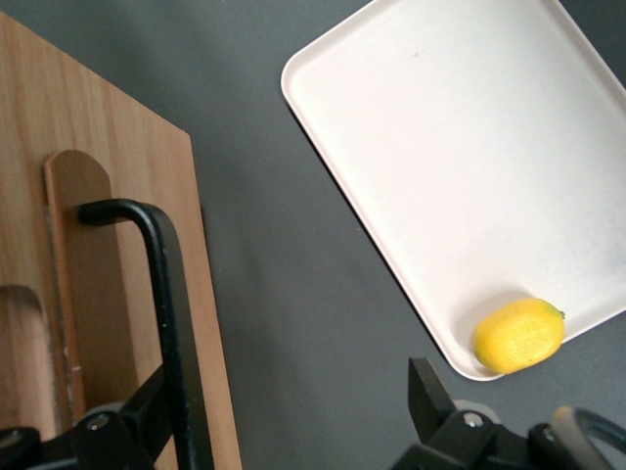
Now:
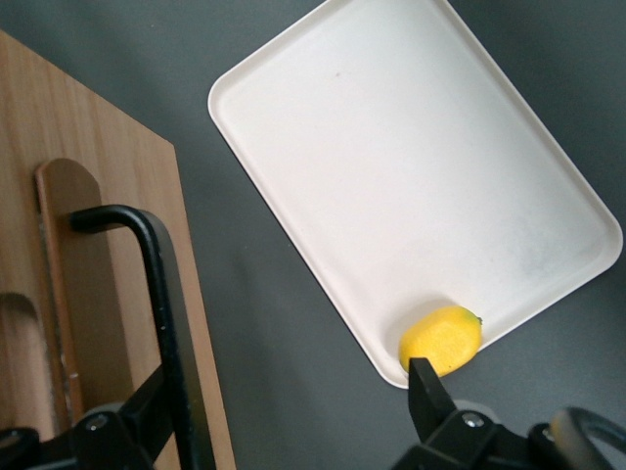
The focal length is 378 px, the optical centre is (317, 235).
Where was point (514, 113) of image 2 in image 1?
[606, 98]
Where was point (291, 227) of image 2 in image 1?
[363, 211]
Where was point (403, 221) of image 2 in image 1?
[480, 209]
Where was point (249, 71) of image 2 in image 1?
[324, 50]
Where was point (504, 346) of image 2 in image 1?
[582, 342]
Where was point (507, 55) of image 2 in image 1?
[603, 35]
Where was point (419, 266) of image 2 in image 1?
[495, 256]
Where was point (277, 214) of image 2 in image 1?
[348, 197]
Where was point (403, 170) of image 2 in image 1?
[482, 156]
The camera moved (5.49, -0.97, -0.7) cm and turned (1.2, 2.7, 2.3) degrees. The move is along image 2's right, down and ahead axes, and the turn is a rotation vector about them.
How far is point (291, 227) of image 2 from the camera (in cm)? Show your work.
Match in image 1: (363, 211)
Lens distortion: small
Corrected for the turn = (363, 211) rotated by (-1.2, -2.7, -2.3) degrees = (344, 218)
Shift in x = 344 - 291 = 53 px
Pixels from centre = 344 - 317 = 27 px
Depth = (focal length * move right - pixels from centre * move ahead) / shift = (378 * 5.49 - 27 * (-0.7)) / 53 = (2075.22 - (-18.9)) / 53 = 2094.12 / 53 = 39.5 cm
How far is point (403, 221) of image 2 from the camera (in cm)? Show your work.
Match in image 1: (480, 209)
Lens distortion: small
Corrected for the turn = (480, 209) rotated by (-1.2, -2.7, -2.3) degrees = (458, 211)
Shift in x = 458 - 403 = 55 px
Pixels from centre = 458 - 317 = 141 px
Depth = (focal length * move right - pixels from centre * move ahead) / shift = (378 * 5.49 - 141 * (-0.7)) / 55 = (2075.22 - (-98.7)) / 55 = 2173.92 / 55 = 39.5 cm
